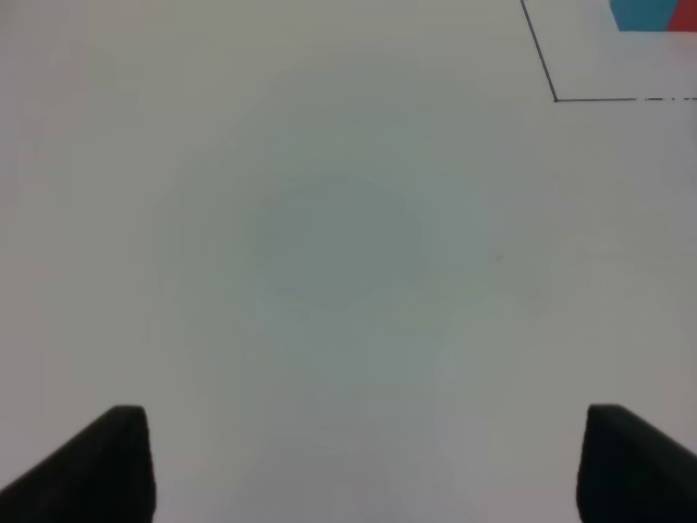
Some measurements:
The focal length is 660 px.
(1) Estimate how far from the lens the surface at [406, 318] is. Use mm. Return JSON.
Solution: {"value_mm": 404}
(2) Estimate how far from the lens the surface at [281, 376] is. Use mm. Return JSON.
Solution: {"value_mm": 378}
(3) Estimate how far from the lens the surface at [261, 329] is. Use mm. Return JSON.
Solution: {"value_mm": 395}
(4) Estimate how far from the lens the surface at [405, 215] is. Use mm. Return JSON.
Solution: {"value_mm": 453}
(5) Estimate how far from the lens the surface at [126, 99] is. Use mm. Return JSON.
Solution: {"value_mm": 506}
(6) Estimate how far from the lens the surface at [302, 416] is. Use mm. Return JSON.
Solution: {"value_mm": 365}
